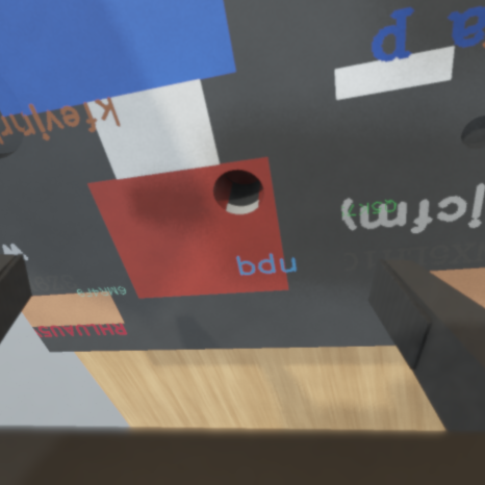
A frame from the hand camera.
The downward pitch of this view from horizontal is 52 deg.
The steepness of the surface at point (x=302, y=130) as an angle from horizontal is 0 deg.
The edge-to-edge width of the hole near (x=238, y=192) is 0.017 metres.
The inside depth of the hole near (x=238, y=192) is 0.021 metres.
